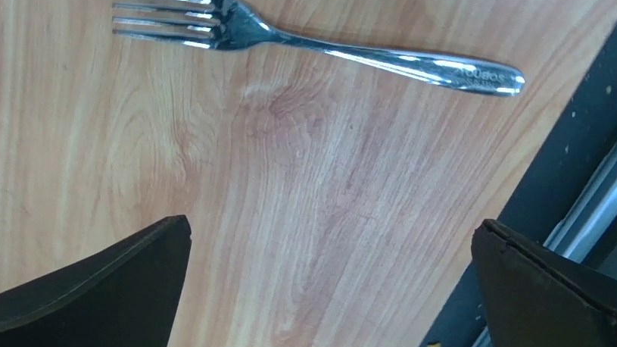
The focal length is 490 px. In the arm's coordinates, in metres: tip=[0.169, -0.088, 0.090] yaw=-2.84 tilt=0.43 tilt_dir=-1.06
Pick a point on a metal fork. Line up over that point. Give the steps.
Metal fork: pixel (306, 40)
Going straight down, the gripper lands at: (347, 134)
Error right in the picture ≈ -0.017 m
Error up in the picture ≈ 0.042 m
Picture right, in the arm's axes = (cos(yaw), sin(yaw)) = (cos(-2.84), sin(-2.84)) = (-0.955, -0.297)
Picture up, in the arm's axes = (-sin(yaw), cos(yaw)) = (0.297, -0.955)
Move = error right × picture right + error up × picture up = -0.017 × (-0.955, -0.297) + 0.042 × (0.297, -0.955) = (0.029, -0.035) m
Target = tip + move = (0.169, -0.088) + (0.029, -0.035) = (0.198, -0.123) m
Distance to move = √(0.029² + (-0.035)²) = 0.045 m
Lined up before the move (within 0.02 m)? 0.045 ≥ 0.02, so no
